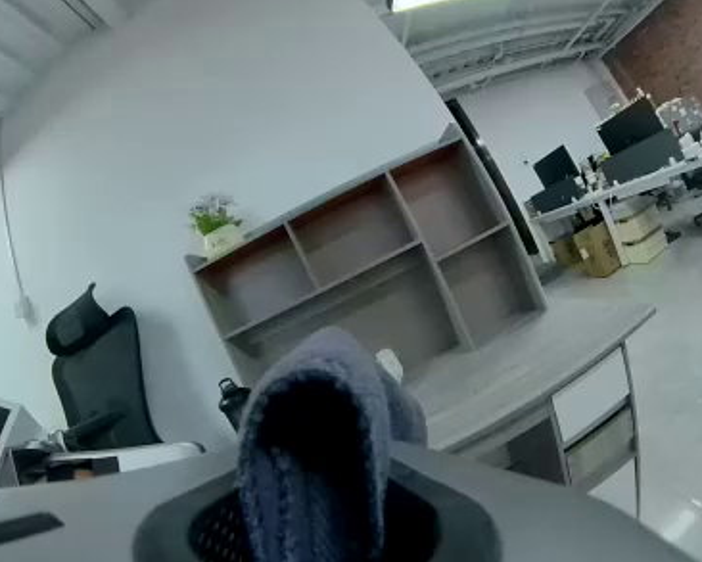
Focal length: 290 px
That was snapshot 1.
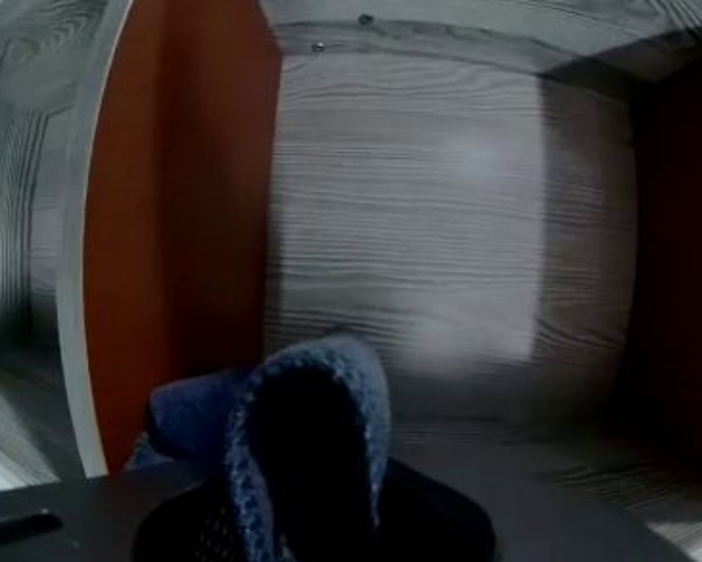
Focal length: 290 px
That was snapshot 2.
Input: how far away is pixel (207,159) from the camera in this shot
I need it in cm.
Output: Roughly 11.3 centimeters.
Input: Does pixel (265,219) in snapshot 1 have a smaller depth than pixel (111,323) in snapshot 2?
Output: No.
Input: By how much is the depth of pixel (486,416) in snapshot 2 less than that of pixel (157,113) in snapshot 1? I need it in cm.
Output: 71.0 centimeters.
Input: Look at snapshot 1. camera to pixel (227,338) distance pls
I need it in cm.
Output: Roughly 75.5 centimeters.
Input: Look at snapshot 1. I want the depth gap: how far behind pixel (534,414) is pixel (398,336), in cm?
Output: Roughly 43.3 centimeters.
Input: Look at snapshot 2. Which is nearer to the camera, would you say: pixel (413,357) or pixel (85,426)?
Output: Pixel (85,426).
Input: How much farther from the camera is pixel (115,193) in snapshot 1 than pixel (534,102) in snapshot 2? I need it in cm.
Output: 70.8 centimeters.
